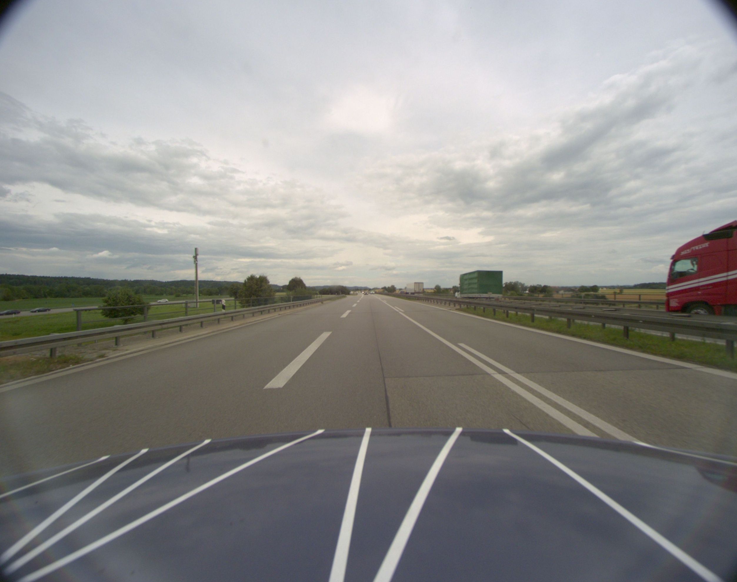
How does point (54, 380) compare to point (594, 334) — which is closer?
point (54, 380)

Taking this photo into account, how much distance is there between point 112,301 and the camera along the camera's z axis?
59.8 meters

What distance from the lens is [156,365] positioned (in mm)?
6537

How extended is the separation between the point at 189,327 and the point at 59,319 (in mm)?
94020

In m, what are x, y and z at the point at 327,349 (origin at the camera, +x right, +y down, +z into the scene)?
(-1.20, 1.71, 7.79)

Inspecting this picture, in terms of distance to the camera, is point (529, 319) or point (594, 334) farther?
point (529, 319)

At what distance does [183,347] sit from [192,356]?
1.75 metres

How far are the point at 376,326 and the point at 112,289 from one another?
257ft

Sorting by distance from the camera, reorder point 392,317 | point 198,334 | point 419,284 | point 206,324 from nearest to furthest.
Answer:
point 198,334
point 206,324
point 392,317
point 419,284

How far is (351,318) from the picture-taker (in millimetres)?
16251

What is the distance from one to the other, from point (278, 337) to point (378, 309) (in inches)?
508

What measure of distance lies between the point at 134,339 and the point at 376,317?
1126 centimetres

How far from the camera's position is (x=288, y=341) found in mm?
9383

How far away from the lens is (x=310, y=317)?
17660 millimetres

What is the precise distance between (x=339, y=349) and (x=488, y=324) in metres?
7.35

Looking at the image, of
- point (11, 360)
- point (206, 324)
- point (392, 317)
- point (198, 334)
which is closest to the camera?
point (11, 360)

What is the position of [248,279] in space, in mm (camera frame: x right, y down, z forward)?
(-28715, -2802, 64111)

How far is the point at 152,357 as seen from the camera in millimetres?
7435

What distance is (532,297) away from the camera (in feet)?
117

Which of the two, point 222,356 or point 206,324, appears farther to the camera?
point 206,324

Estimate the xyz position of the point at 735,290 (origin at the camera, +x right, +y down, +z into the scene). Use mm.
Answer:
(13197, -11, 9617)

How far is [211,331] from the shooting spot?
11.8m

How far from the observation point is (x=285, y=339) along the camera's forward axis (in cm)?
969
